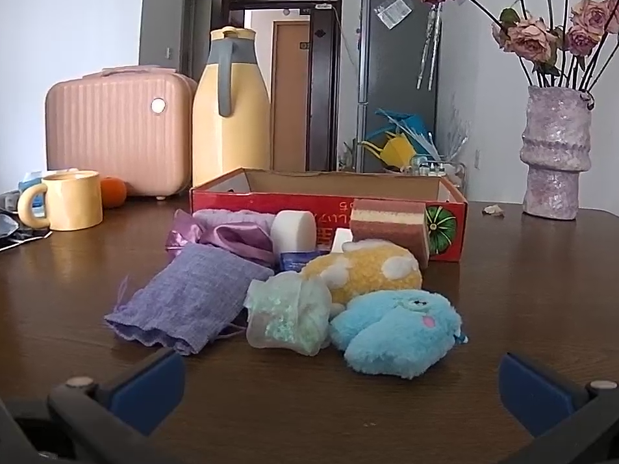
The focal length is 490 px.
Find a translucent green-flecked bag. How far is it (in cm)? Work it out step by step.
Position in the image: (288, 314)
Opposite edges: (245, 305), (331, 319)
Size in the image = sqrt((331 - 245)**2 + (319 - 305)**2) = 87 px
Real size ~ 6.1 cm
Distance from the camera = focal length * real size / size in the image = 490 * 6.1 / 87 = 34.4 cm
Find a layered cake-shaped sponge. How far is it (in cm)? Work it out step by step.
Position in the image: (388, 229)
Opposite edges: (349, 227), (428, 234)
Size in the image = sqrt((428 - 349)**2 + (234 - 227)**2) = 79 px
Real size ~ 7.6 cm
Distance from the camera = focal length * real size / size in the image = 490 * 7.6 / 79 = 47.1 cm
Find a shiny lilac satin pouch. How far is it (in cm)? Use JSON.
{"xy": [229, 236], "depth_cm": 47.0}
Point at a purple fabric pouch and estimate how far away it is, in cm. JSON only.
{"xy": [187, 304], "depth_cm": 35.7}
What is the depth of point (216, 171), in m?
0.804
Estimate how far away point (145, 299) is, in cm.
36.0
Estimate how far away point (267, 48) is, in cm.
512.5
